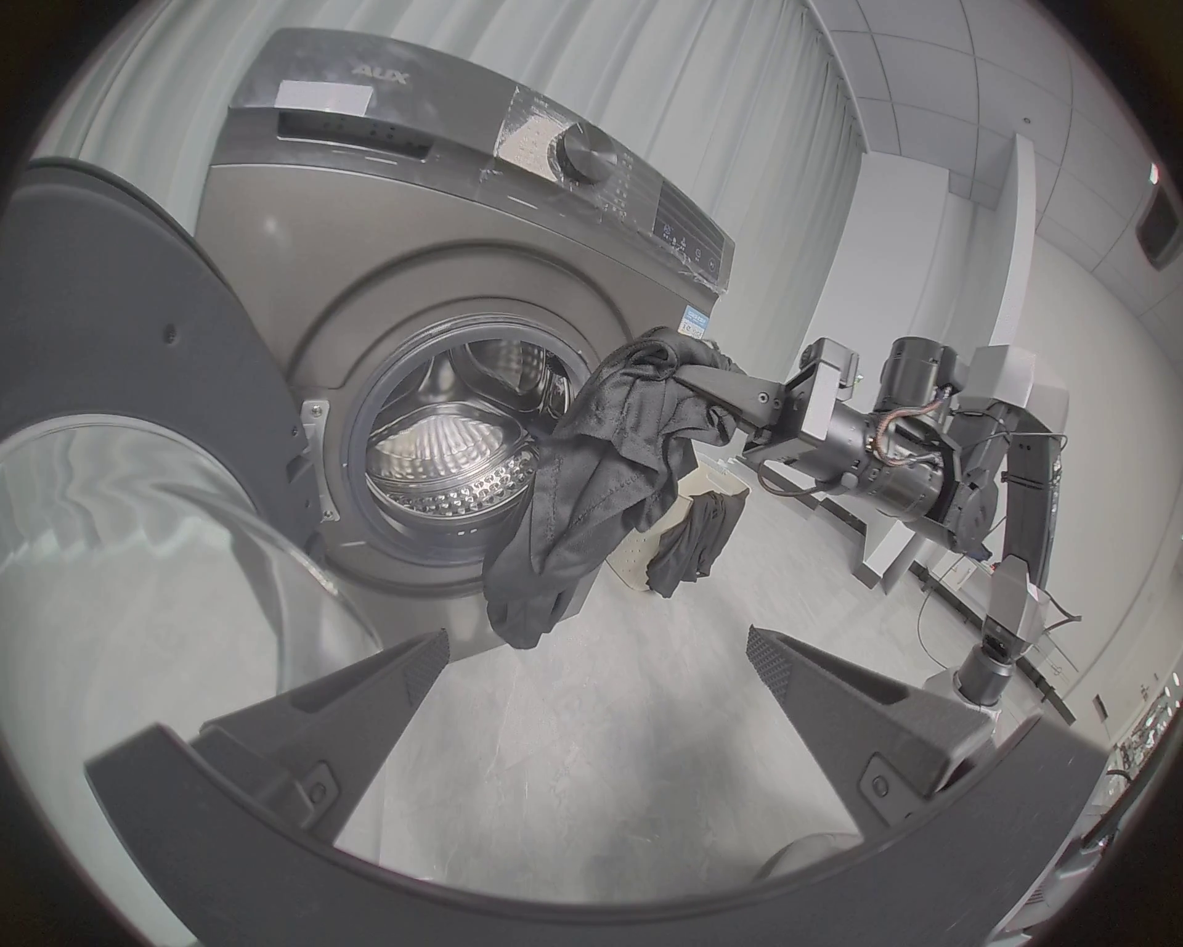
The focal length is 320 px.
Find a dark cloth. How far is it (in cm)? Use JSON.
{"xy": [613, 462], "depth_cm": 21.2}
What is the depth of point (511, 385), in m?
0.663
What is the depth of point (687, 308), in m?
0.415
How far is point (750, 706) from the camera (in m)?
0.655
